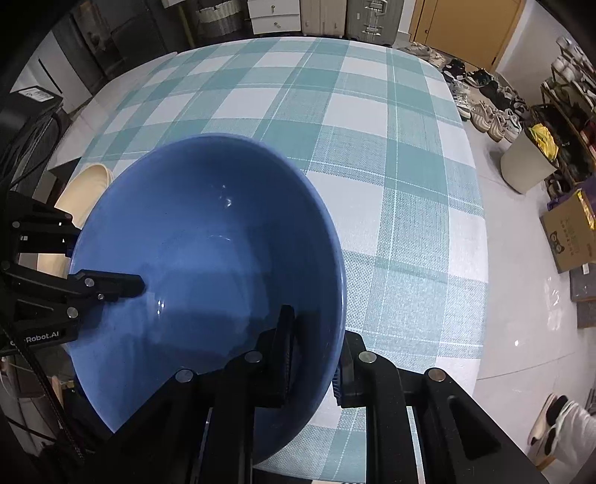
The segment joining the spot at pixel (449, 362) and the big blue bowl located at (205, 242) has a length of 9.0in.
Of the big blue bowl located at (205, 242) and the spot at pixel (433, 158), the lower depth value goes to the big blue bowl located at (205, 242).
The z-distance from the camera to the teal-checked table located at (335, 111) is 9.5in.
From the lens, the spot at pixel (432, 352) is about 6.5in away.
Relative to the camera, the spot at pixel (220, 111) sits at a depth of 9.8in.
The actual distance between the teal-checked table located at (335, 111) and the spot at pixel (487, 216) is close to 31.6in.
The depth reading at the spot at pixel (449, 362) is 6.4in.
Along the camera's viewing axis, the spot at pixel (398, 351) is 6.6in out.
